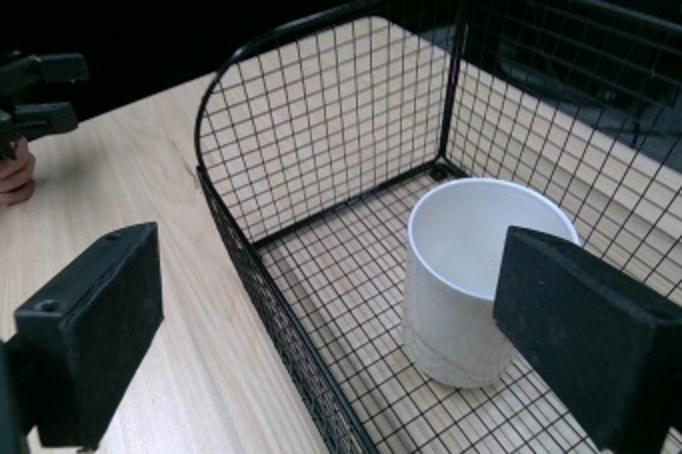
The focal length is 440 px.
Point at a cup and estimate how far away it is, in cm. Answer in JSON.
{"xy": [465, 275], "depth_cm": 26.3}
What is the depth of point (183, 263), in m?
0.35
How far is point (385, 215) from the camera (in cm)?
35.7
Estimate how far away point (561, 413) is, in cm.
24.1
